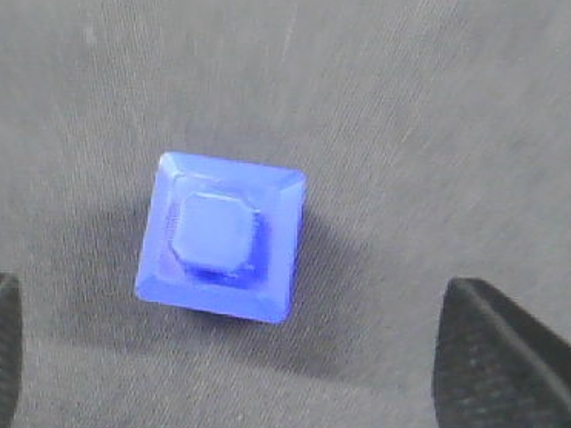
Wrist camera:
Along the gripper's pointing direction, would the blue block lie beyond a 2 inches advance?
Yes.

How far is the blue block laterally from where the fingertips are? Answer in inches.
Probably 0.1 inches to the left.

